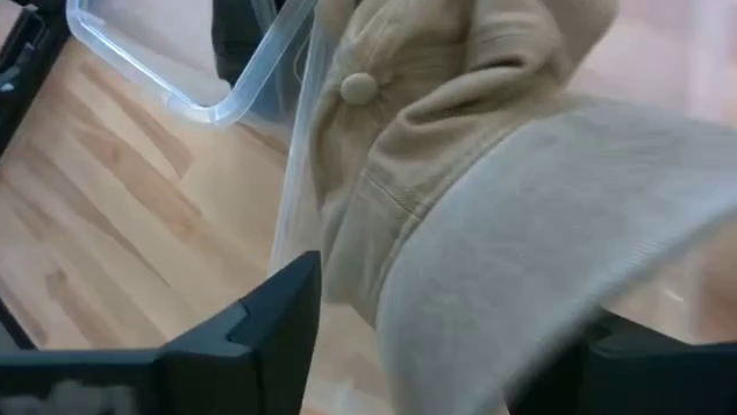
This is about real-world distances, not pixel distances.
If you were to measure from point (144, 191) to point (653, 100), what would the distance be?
50.7cm

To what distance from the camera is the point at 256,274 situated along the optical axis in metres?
0.379

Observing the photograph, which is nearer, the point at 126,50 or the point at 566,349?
the point at 566,349

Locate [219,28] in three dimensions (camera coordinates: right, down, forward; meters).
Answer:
(-0.117, -0.140, 0.292)

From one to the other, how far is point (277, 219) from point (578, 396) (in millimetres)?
342

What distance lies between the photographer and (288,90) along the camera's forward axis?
263mm

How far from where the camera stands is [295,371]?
0.079 m

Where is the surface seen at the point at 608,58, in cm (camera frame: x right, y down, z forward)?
(19.3, -12.0, 30.2)

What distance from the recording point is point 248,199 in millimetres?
391

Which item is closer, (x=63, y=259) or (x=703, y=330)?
(x=703, y=330)

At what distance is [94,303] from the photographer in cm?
44.3

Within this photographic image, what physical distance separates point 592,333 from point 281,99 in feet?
0.815

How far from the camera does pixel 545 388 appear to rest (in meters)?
0.069

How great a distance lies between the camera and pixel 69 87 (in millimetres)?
494

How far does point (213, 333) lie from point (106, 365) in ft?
0.099

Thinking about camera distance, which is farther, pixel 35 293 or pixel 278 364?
pixel 35 293

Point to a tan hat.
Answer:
(484, 198)

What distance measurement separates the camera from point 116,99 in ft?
1.525
